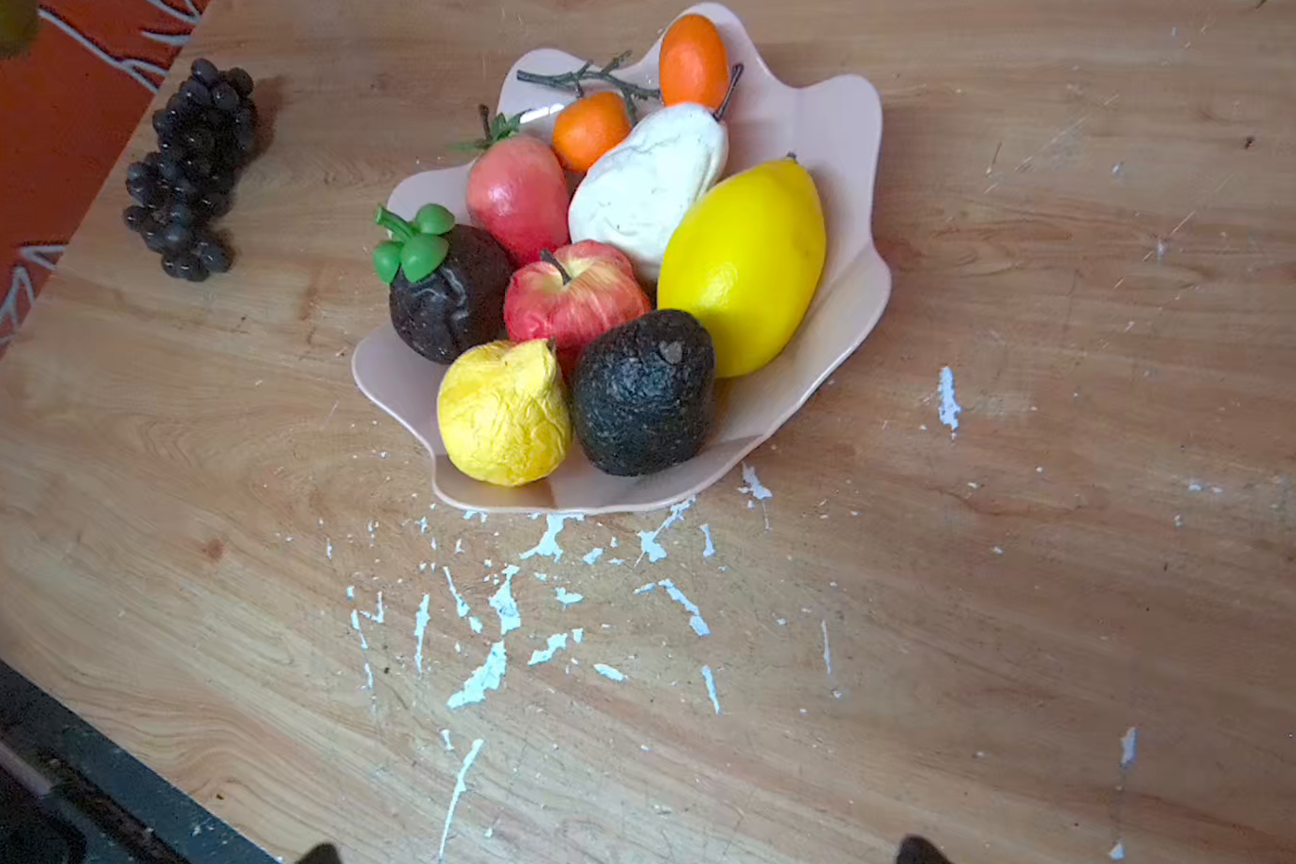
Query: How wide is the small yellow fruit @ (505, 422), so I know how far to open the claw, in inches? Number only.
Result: 2.0
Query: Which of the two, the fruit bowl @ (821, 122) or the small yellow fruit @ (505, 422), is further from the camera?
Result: fruit bowl
